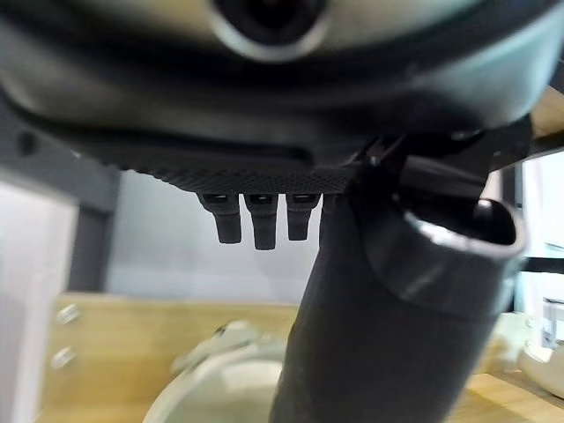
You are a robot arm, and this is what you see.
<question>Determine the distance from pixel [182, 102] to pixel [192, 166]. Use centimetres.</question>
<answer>Roughly 1.7 centimetres.</answer>
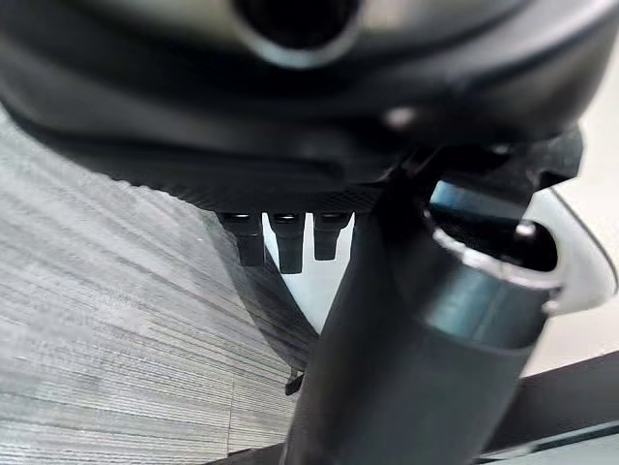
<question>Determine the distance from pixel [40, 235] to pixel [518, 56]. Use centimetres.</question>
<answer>Roughly 53.3 centimetres.</answer>
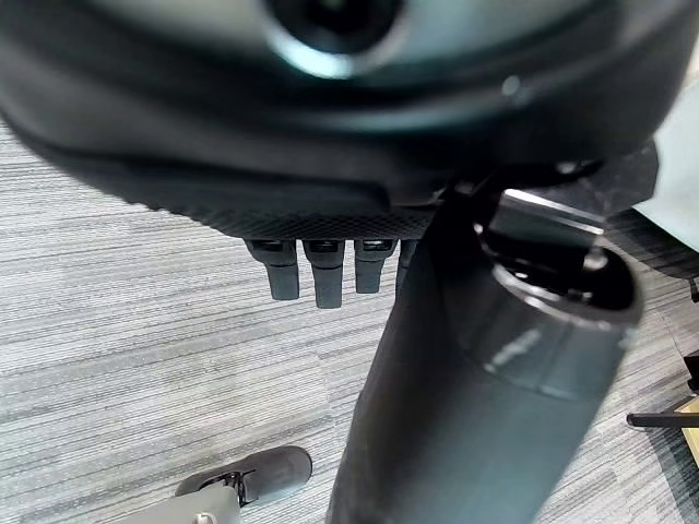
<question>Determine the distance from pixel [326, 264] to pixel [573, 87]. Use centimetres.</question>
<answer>Roughly 10.2 centimetres.</answer>
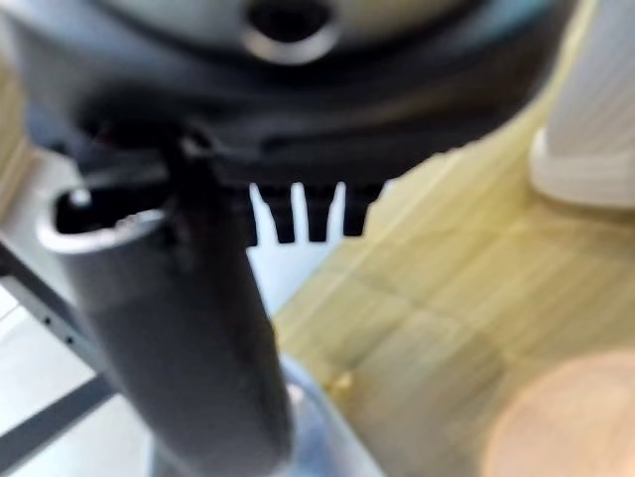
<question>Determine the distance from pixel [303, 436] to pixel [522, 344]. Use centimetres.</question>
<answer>Roughly 11.5 centimetres.</answer>
